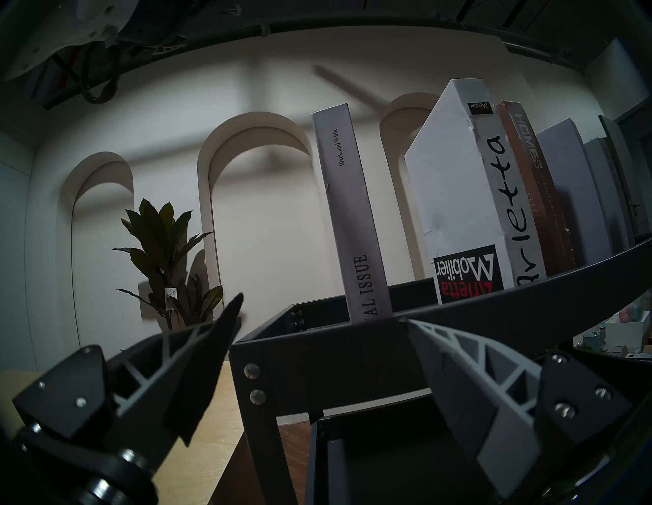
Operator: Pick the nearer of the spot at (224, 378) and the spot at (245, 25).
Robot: The nearer one is the spot at (224, 378).
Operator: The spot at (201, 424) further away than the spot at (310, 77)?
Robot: no
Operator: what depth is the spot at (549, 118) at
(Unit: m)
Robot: The spot at (549, 118) sits about 2.03 meters away.
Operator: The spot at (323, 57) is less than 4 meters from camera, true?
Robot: yes
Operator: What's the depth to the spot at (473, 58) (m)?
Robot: 1.85 meters.
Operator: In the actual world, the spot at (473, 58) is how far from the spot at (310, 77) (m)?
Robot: I'd say 1.50 meters.
